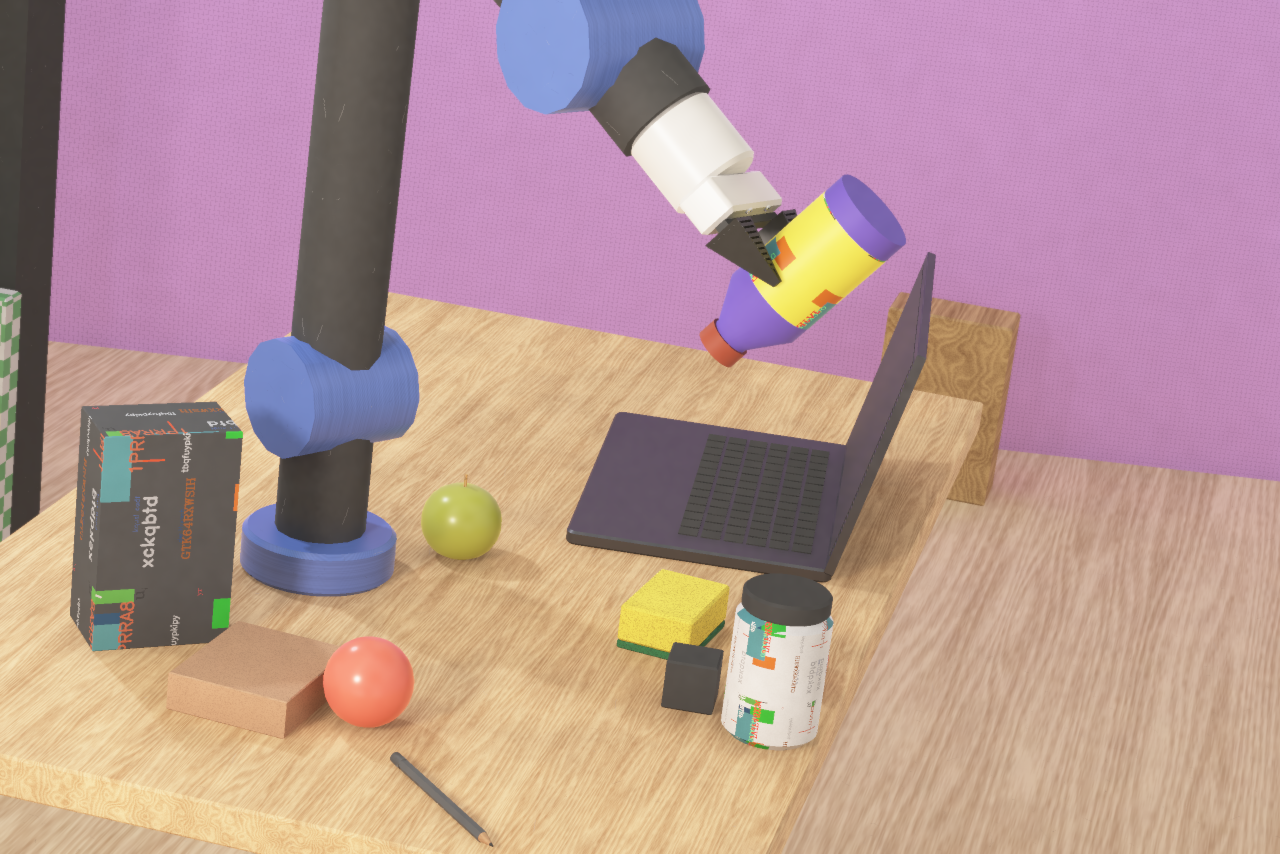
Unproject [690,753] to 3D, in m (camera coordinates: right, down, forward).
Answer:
(0.035, 0.228, 2.014)

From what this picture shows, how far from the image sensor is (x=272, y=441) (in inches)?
86.11

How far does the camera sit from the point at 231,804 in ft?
6.109

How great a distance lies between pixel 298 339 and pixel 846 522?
1.559 ft

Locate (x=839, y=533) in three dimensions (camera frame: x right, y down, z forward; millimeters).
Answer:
(162, 87, 2341)

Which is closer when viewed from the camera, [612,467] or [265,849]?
[265,849]

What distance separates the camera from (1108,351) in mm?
5368

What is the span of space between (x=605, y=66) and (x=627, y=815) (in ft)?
1.629

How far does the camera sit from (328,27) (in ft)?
6.847

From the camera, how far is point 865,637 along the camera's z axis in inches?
88.58

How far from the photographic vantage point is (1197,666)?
4532mm

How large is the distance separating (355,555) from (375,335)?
0.559 ft

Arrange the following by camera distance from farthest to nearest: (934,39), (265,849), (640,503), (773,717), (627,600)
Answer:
(934,39) → (640,503) → (627,600) → (773,717) → (265,849)

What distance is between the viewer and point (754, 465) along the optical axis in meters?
2.562

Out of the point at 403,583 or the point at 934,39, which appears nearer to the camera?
the point at 403,583

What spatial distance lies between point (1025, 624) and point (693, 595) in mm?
2493

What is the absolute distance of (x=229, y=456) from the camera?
205.1 cm
